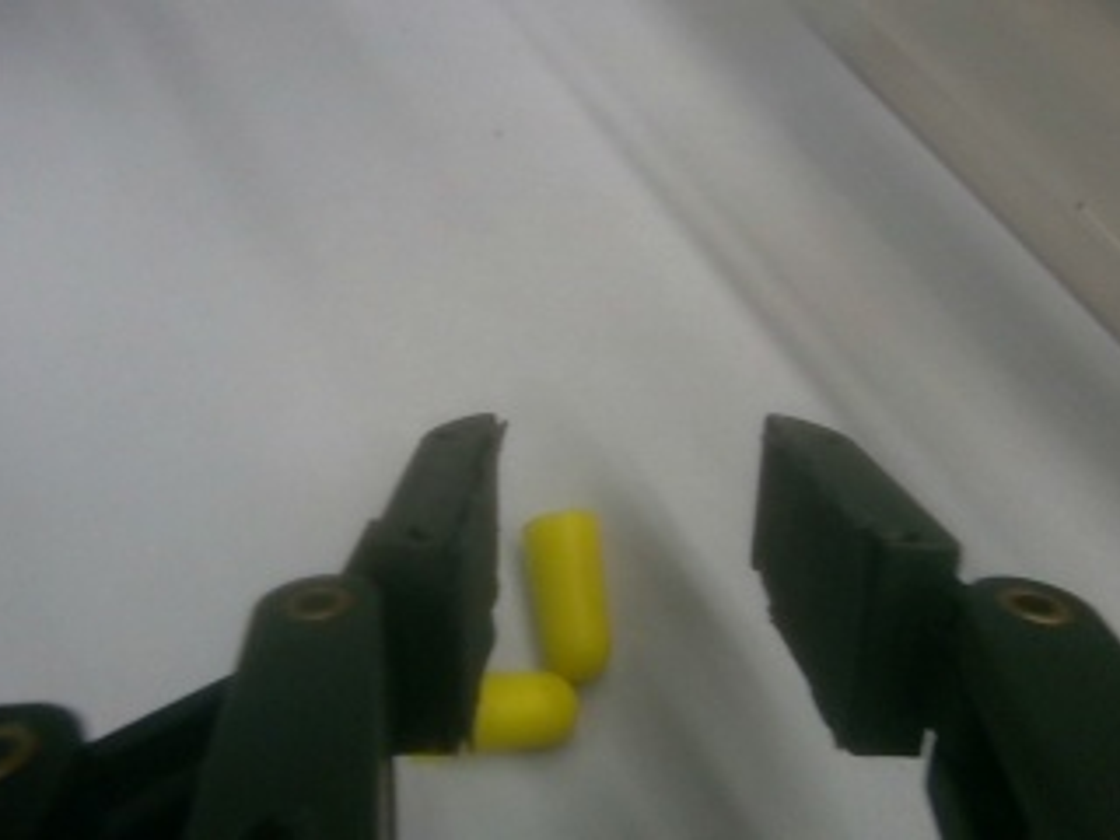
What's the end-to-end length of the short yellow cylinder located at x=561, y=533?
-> 2.5 centimeters.
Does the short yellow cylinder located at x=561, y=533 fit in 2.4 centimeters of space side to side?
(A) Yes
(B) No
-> (A) Yes
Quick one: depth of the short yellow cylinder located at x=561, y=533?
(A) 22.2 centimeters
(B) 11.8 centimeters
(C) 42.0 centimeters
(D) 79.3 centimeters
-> (B) 11.8 centimeters
